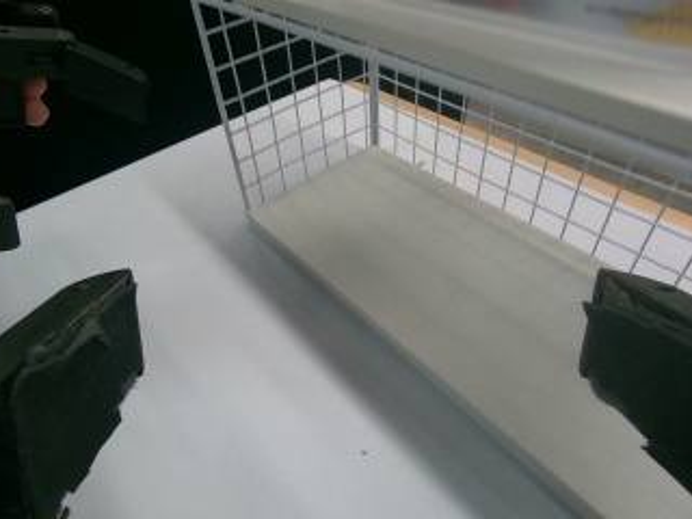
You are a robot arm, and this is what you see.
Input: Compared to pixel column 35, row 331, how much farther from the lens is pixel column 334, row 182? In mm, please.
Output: 367
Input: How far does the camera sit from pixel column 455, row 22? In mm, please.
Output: 176
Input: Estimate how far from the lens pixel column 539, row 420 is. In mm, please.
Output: 260
